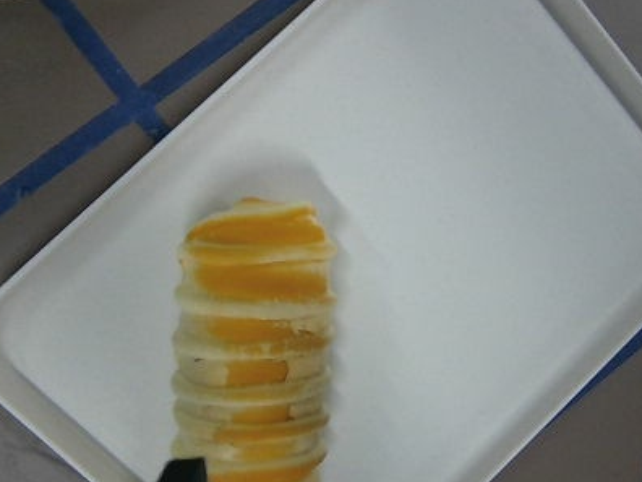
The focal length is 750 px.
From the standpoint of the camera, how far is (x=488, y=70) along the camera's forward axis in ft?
1.117

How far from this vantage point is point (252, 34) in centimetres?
32.6

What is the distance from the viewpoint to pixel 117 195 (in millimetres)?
322

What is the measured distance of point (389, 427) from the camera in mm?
361

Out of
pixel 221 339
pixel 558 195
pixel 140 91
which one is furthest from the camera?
pixel 558 195

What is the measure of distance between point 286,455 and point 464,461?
0.340 ft

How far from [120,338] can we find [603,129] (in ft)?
0.796

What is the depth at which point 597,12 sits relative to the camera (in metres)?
0.344

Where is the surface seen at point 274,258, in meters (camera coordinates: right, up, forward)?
(-0.018, -0.007, 0.301)

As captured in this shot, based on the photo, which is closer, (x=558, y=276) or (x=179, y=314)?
(x=179, y=314)

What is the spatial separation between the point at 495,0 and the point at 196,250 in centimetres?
17.4

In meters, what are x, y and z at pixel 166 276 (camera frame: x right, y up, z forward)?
(-0.067, -0.015, 0.335)

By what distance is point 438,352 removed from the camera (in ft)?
1.178

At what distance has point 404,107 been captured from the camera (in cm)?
33.8

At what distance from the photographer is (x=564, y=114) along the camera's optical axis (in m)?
0.349

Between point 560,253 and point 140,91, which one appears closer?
point 140,91

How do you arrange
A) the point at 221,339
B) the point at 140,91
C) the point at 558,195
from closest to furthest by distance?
the point at 221,339, the point at 140,91, the point at 558,195

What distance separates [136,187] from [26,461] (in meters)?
0.130

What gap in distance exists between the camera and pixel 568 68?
345mm

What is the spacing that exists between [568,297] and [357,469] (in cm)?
13.1

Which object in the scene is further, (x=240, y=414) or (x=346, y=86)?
(x=346, y=86)

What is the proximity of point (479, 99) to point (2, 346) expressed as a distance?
0.234 meters

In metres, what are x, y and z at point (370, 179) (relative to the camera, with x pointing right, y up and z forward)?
(0.023, 0.028, 0.341)
